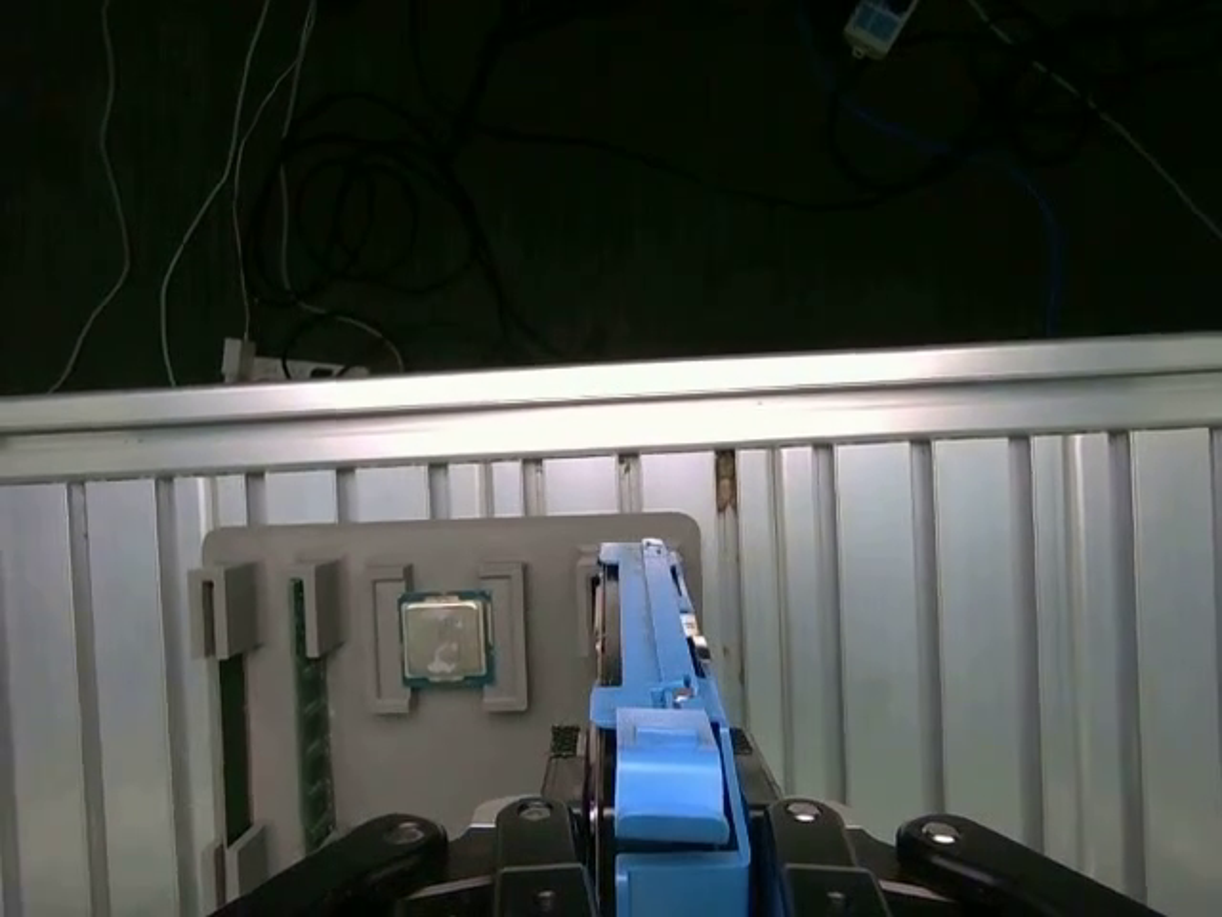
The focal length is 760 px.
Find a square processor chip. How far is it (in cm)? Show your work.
Pixel: (442, 639)
Edge pixels: (445, 593), (447, 683)
Size in the image = √((447 - 445)² + (683 - 593)²) = 90 px
Real size ≈ 3.6 cm
Depth = focal length · real size / size in the image = 760 · 3.6 / 90 = 30.4 cm
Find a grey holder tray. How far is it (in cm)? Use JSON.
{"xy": [256, 556], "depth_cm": 31.2}
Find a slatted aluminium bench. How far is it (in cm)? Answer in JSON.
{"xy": [957, 631], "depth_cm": 30.9}
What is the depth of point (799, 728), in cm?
31.3
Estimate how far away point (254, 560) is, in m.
0.311
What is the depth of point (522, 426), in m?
0.316
